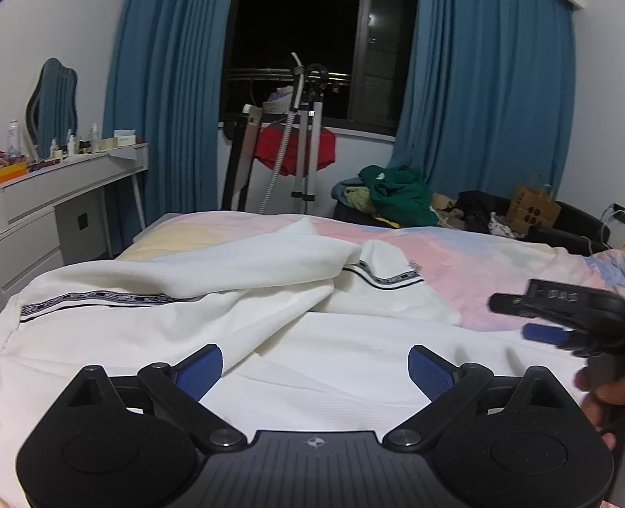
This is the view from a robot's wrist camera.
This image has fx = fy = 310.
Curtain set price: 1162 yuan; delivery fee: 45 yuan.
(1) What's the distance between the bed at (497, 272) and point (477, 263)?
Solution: 5.8 cm.
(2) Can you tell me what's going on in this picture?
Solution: A black gripper is held over white cloth with dark trim lying on a pastel-coloured bed, in a room with blue curtains, a white dressing table and a pile of clothes by the window.
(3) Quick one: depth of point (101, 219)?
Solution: 182.9 cm.
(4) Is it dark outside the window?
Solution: Yes
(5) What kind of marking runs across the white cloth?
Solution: A dark patterned band
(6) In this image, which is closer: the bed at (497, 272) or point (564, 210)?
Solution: The bed at (497, 272).
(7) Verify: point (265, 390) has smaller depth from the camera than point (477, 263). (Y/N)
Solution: Y.
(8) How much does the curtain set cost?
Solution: The curtain set costs 1162 yuan.
